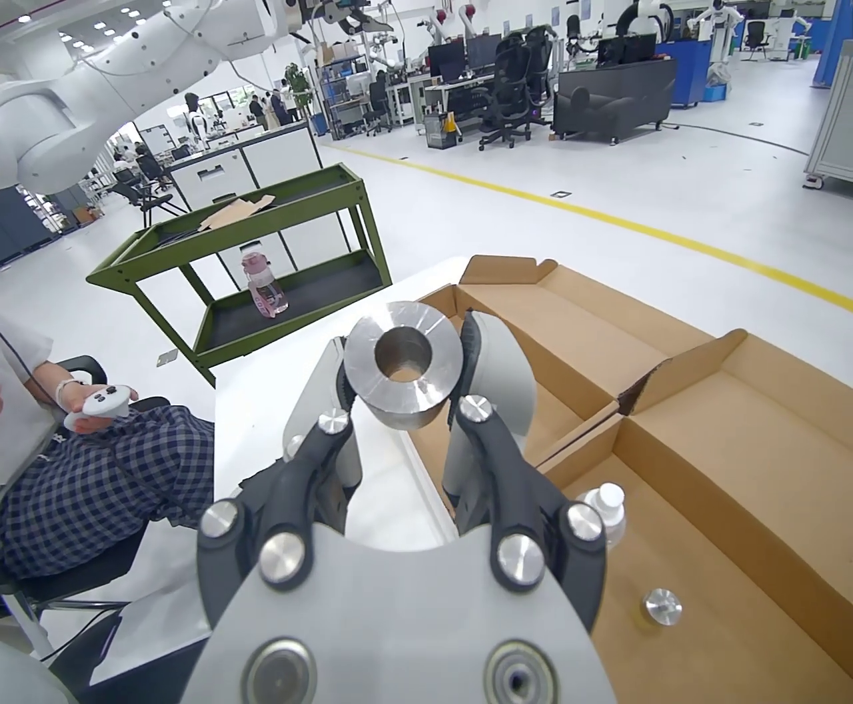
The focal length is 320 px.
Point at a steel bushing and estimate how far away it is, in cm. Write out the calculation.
Location: (428, 400)
Opposite edges: (360, 399), (450, 323)
Apparent size = √((450 − 360)² + (399 − 323)²) = 118 px
Physical size ≈ 3.9 cm
Depth = focal length × physical size / apparent size = 320 × 3.9 / 118 = 10.6 cm
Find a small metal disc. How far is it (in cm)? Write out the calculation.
Location: (662, 608)
Opposite edges: (648, 592), (677, 622)
Apparent size = √((677 − 648)² + (622 − 592)²) = 42 px
Physical size ≈ 2.9 cm
Depth = focal length × physical size / apparent size = 320 × 2.9 / 42 = 22.1 cm
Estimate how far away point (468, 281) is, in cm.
55.9
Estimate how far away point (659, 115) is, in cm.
327.0
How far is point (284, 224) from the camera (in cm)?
81.9
